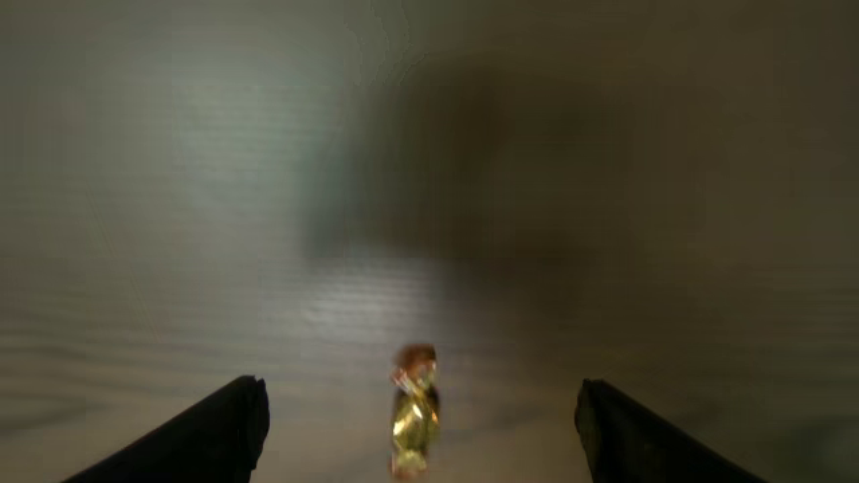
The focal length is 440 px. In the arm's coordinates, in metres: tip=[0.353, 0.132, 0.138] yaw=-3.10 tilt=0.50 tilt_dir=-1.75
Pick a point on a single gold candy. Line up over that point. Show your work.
Single gold candy: pixel (414, 419)
Going straight down, the gripper lands at: (419, 269)
Error right in the picture ≈ -0.005 m
Error up in the picture ≈ -0.089 m
Picture right, in the arm's axes = (cos(yaw), sin(yaw)) = (cos(-3.10), sin(-3.10)) = (-0.999, -0.042)
Picture up, in the arm's axes = (-sin(yaw), cos(yaw)) = (0.042, -0.999)
Move = error right · picture right + error up · picture up = -0.005 · (-0.999, -0.042) + (-0.089) · (0.042, -0.999) = (0.001, 0.089) m
New position = tip + move = (0.353, 0.132) + (0.001, 0.089) = (0.354, 0.221) m
Length of the move = √(0.001² + 0.089²) = 0.089 m
Lined up already (within 0.02 m)? 0.089 ≥ 0.02, so no
